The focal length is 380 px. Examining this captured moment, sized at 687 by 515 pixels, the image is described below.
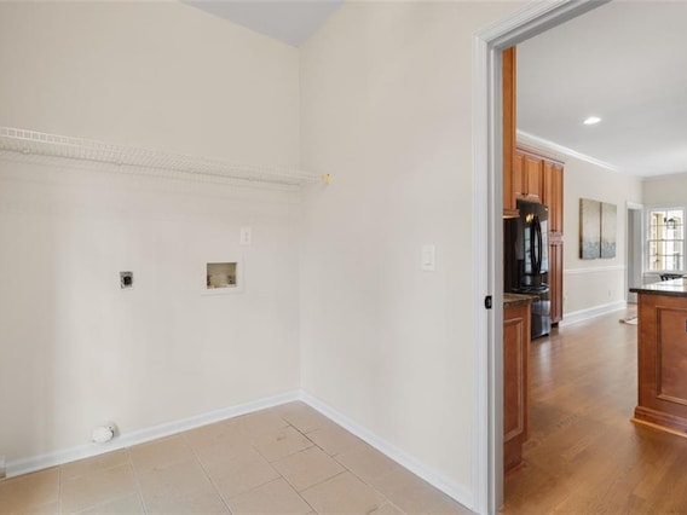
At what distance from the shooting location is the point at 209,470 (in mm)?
2044

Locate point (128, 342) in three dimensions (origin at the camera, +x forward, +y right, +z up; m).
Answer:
(2.32, -1.30, -0.52)

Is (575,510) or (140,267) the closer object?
(575,510)

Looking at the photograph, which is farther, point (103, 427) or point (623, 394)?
point (623, 394)

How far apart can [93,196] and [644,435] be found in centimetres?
370

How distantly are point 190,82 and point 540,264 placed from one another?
431 centimetres

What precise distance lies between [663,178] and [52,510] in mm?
10410

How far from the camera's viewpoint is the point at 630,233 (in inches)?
325

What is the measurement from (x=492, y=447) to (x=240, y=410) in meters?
1.77

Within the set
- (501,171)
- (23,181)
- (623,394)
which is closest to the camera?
(501,171)

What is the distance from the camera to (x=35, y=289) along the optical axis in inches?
81.2

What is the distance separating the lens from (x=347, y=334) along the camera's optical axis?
2533mm

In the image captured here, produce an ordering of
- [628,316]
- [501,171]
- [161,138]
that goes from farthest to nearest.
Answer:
[628,316] > [161,138] > [501,171]

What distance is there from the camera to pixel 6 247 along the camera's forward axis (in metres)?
1.99

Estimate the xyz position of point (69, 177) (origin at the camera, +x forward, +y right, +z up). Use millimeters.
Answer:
(2143, -1529, 449)

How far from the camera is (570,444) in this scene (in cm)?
232

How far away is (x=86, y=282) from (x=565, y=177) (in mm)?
6228

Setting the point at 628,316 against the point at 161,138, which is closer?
the point at 161,138

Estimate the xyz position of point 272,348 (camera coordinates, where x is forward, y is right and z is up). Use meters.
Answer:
(2.90, -0.54, -0.69)

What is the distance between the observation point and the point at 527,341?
2106mm

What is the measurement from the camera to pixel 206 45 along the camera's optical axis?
259cm

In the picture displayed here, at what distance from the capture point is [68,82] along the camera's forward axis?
215cm

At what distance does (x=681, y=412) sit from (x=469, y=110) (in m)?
2.49
